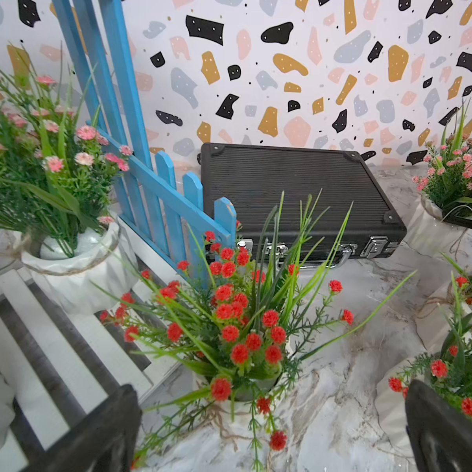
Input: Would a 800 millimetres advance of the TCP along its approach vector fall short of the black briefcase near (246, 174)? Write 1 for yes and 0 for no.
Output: 0
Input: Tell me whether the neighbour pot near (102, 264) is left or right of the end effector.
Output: Left.
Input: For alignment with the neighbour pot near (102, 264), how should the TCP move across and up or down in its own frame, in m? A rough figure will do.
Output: 0.16 metres to the left and 0.04 metres down.
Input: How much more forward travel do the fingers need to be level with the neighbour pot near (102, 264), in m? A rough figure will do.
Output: 0.15 metres.
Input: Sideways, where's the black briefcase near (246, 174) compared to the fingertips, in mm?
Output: 39 millimetres to the left.
